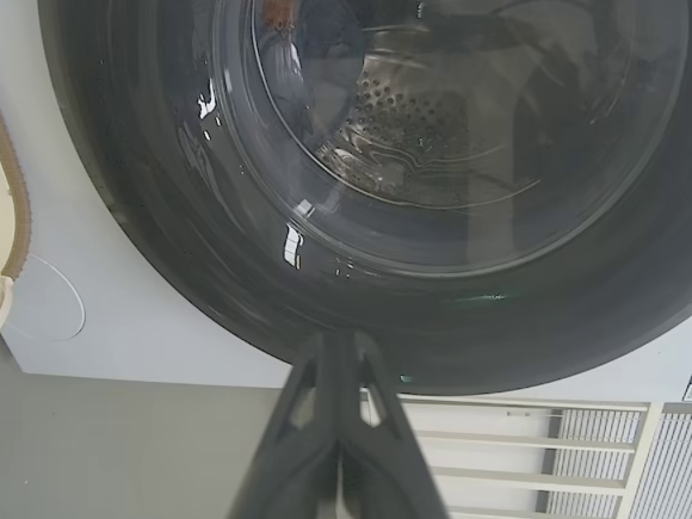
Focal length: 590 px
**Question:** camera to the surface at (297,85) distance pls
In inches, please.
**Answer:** 16.2

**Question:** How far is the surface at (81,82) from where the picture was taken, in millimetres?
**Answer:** 363

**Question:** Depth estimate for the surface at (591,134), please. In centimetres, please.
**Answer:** 38.4

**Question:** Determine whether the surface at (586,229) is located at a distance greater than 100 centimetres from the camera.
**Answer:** no

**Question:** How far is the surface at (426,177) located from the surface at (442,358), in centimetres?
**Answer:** 13.5

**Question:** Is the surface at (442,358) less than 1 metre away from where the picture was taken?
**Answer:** yes

